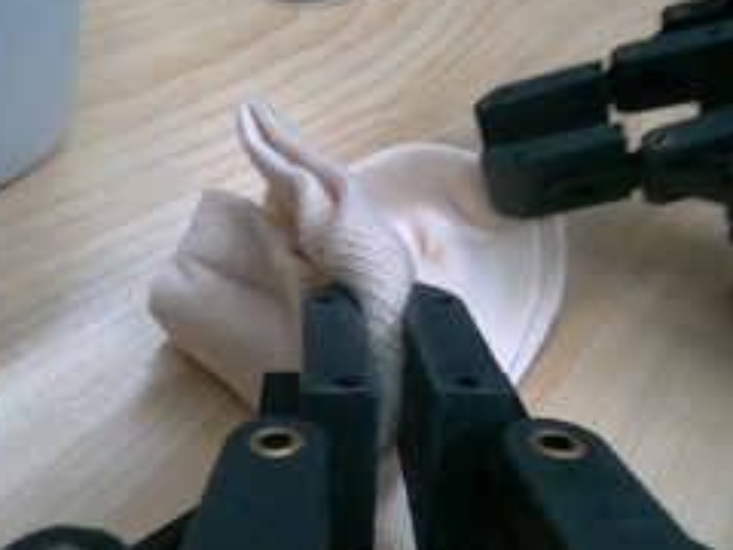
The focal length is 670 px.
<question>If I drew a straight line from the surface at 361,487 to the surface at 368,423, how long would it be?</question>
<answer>About 0.8 centimeters apart.</answer>
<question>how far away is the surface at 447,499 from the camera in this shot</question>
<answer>7.9 centimeters from the camera.</answer>
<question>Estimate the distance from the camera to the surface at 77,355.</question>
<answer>15.3 centimeters from the camera.</answer>
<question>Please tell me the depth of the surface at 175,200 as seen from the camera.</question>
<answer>The surface at 175,200 sits about 19.1 centimeters away.</answer>
